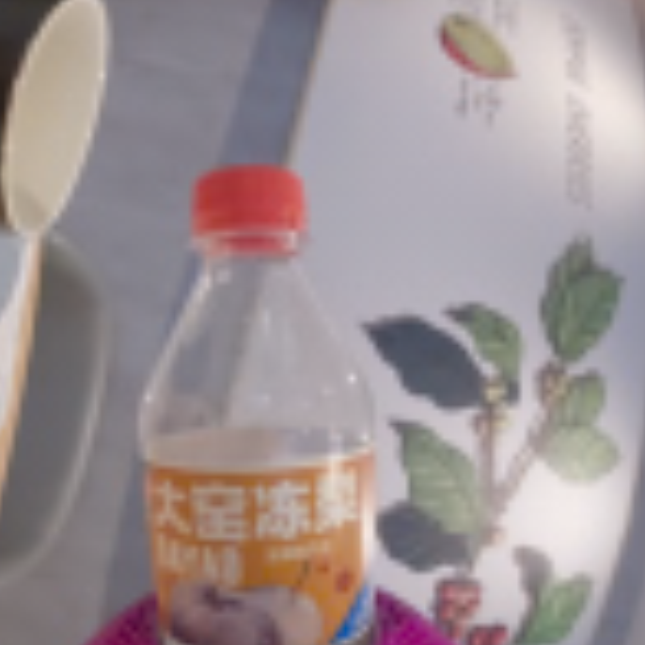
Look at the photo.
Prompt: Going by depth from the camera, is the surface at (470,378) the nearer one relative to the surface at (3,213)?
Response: Nope

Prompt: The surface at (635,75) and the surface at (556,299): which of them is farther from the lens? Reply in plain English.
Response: That would be the surface at (635,75).

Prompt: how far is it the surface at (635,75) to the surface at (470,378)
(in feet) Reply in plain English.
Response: About 4 ft, straight-line.

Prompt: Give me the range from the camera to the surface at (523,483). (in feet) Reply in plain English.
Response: That's 5 ft.

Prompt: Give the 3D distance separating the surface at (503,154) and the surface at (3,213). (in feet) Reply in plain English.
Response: It comes to 5 ft.

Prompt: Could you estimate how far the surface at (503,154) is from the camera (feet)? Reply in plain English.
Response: Roughly 5 ft.

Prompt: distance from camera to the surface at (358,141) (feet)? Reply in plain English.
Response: About 5 ft.

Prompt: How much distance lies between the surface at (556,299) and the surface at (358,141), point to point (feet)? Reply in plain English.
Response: Estimated: 2 ft.

